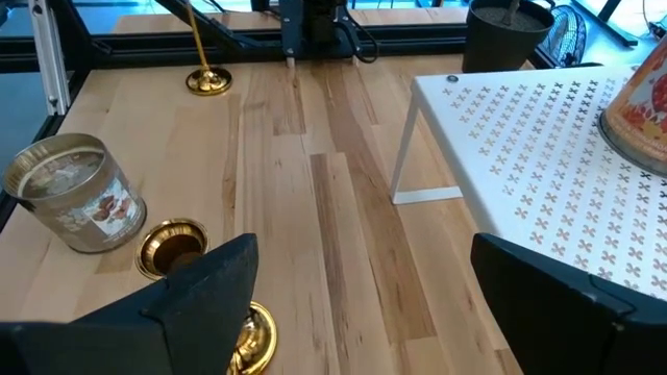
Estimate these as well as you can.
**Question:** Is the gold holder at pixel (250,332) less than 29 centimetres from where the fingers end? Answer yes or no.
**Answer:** yes

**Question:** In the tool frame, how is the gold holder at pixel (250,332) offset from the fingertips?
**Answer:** left by 8.5 centimetres / down by 15.3 centimetres / forward by 12.1 centimetres

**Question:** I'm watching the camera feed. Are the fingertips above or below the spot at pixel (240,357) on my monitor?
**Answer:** above

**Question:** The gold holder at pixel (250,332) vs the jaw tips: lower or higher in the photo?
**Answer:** lower

